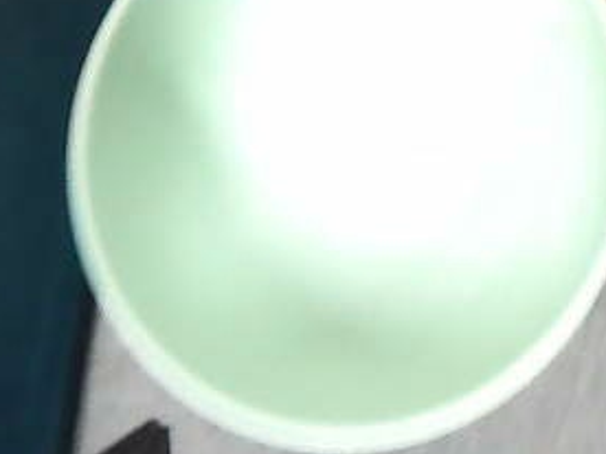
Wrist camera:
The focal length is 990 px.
Give a pixel on the bowl, and its distance along the optical axis in metres.
Answer:
[356, 150], 0.28 meters
